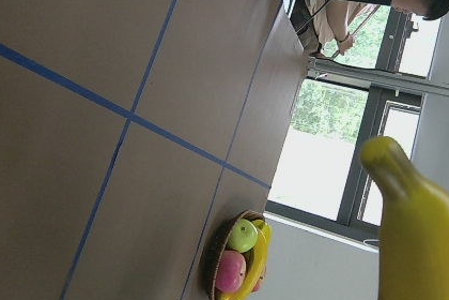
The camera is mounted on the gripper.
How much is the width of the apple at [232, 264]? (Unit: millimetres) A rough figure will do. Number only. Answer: 58
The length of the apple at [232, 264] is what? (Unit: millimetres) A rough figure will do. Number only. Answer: 82
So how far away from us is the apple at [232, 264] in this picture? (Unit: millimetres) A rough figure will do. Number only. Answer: 1059
